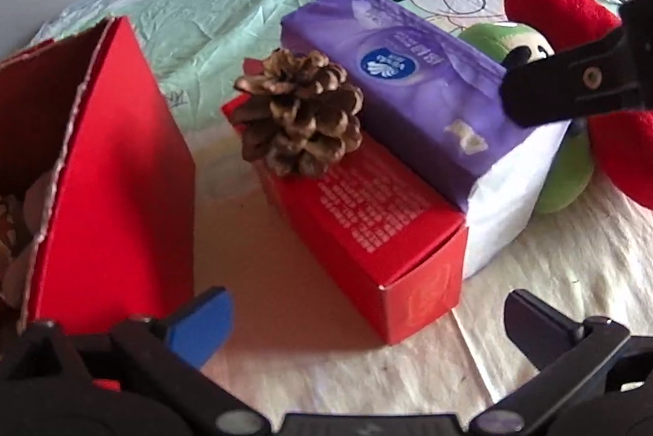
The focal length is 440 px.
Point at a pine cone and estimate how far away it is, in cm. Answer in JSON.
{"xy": [299, 113], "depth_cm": 15.5}
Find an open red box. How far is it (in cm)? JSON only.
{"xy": [37, 170], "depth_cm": 24.6}
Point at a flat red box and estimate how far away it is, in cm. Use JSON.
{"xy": [365, 218], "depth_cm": 16.5}
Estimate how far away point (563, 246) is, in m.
0.229
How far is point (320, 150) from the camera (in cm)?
16.2
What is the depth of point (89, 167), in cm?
14.6
